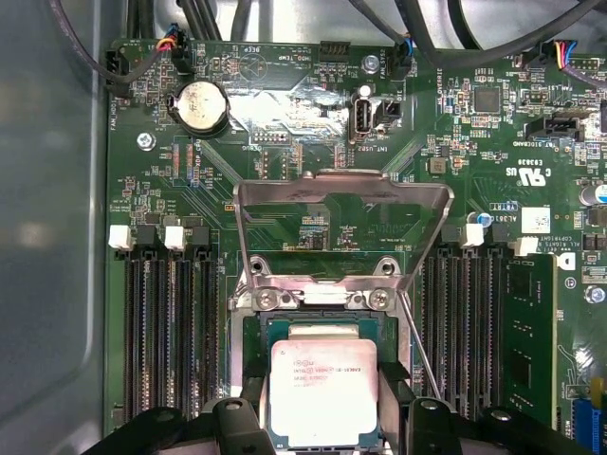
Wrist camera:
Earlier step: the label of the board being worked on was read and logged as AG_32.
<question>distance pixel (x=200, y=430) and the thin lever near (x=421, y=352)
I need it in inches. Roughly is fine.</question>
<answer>4</answer>
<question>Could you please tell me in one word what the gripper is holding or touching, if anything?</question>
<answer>CPU</answer>
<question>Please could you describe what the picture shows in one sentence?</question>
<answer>A dark gripper is at a processor in the socket of a green motherboard, with the metal load plate raised and memory slots on both sides.</answer>
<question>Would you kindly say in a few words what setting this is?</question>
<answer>Inside a metal computer case</answer>
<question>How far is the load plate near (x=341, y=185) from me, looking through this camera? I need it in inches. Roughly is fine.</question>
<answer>6</answer>
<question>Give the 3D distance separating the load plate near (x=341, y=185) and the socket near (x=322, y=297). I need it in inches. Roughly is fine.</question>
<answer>2</answer>
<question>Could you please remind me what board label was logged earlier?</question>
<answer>It was AG_32</answer>
